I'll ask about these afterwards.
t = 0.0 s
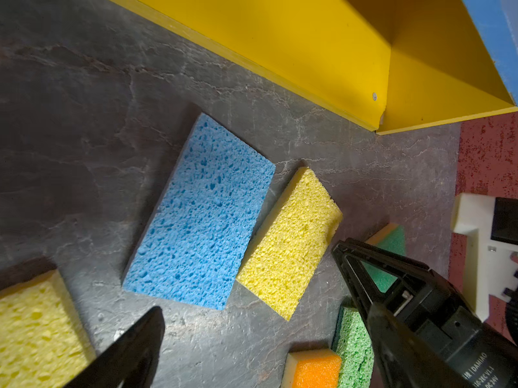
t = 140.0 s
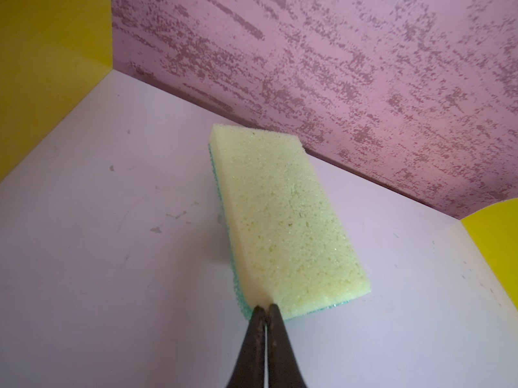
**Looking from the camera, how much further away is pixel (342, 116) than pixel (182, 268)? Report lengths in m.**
0.15 m

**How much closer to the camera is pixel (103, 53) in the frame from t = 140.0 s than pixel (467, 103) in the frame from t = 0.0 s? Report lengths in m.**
0.05 m

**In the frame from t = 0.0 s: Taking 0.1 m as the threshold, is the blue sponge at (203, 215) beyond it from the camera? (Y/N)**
Y

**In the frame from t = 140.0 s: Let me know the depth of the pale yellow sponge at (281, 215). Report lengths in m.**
0.12 m

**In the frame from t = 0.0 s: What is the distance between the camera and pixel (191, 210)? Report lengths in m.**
0.16 m

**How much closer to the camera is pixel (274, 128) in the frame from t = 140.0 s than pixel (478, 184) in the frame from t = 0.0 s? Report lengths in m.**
0.21 m

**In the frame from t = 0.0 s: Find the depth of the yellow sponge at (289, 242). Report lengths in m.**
0.21 m

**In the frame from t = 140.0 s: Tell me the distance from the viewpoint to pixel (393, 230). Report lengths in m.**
0.24 m

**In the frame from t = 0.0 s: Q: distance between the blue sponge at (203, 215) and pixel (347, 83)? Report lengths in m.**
0.21 m

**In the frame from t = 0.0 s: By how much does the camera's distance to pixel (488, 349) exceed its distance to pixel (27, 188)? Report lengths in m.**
0.02 m

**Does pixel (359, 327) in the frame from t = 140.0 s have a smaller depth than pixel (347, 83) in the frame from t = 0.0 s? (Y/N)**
Y

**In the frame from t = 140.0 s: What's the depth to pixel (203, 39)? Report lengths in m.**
0.23 m

